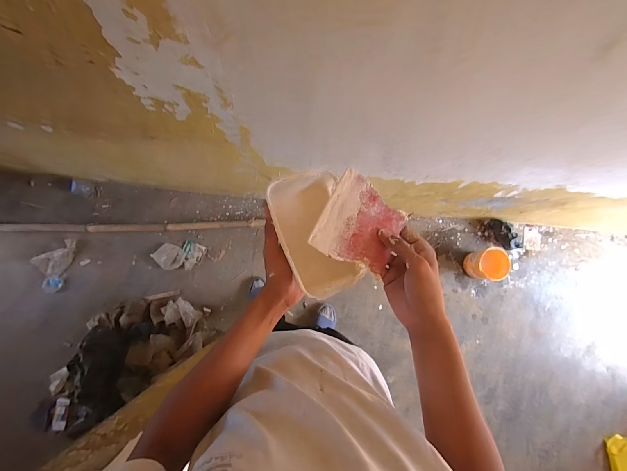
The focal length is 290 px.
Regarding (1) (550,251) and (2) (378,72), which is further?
(1) (550,251)

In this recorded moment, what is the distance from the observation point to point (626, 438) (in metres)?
1.41

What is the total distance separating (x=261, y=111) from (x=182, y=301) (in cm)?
104.5

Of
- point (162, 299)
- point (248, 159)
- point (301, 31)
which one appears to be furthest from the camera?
point (162, 299)

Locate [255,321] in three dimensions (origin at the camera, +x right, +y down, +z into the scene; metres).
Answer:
(-0.084, 0.124, 0.415)

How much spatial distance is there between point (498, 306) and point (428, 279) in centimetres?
146.1

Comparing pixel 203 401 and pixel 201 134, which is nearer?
pixel 203 401

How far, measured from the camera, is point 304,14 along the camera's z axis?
48.7 centimetres

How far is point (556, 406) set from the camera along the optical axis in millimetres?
1479

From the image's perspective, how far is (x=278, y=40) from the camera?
52.7cm

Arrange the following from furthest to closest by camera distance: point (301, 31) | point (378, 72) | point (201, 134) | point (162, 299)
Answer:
point (162, 299), point (201, 134), point (378, 72), point (301, 31)

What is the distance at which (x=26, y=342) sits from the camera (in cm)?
134.5

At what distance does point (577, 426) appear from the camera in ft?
4.77

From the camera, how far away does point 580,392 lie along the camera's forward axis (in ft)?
4.86

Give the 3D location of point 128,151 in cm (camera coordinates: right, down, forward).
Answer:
(-72.5, -33.0, 112.2)

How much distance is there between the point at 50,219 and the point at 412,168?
177.6cm

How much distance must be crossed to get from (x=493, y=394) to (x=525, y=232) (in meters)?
0.86

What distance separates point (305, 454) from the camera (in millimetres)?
251

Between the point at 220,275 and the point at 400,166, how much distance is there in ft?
3.37

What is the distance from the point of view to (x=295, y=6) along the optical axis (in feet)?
1.56

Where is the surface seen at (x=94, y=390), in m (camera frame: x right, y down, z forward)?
(-0.849, 0.600, 1.111)

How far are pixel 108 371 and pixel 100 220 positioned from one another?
798mm
